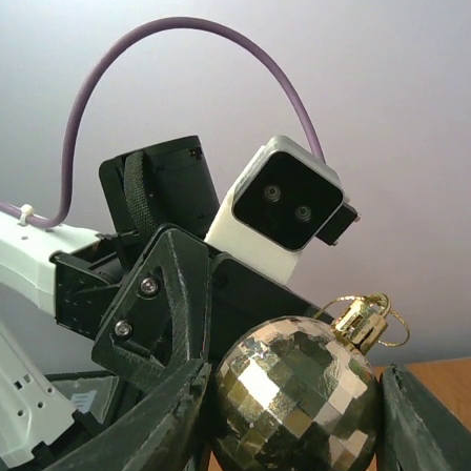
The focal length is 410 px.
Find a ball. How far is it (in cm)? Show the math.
Location: (298, 393)
Endpoints: (216, 404), (381, 404)
Size in pixels = 381 − 216 = 165 px
Physical size ≈ 3.3 cm
Distance = focal length × physical size / size in pixels = 410 × 3.3 / 165 = 8.2 cm
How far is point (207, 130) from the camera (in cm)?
65.0
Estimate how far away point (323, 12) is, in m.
0.616
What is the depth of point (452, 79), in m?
0.678
